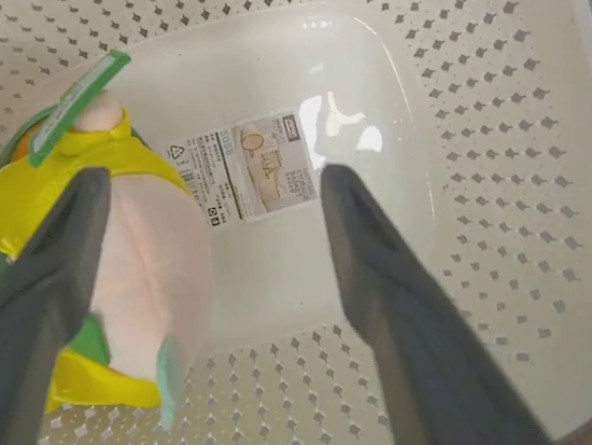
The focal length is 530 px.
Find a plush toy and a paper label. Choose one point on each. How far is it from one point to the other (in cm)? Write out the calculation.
Plush toy: at (145, 262), depth ≈ 17.5 cm
Paper label: at (250, 167), depth ≈ 32.6 cm
Gap in the image plane ≈ 4.9 cm
Depth gap = 32.6 − 17.5 = 15.1 cm
Distance = √(gap in the image plane² + depth gap²) = √(4.9² + 15.1²) = 15.9 cm
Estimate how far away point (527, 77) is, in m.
0.221
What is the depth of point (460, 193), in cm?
29.1
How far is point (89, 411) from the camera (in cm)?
26.5
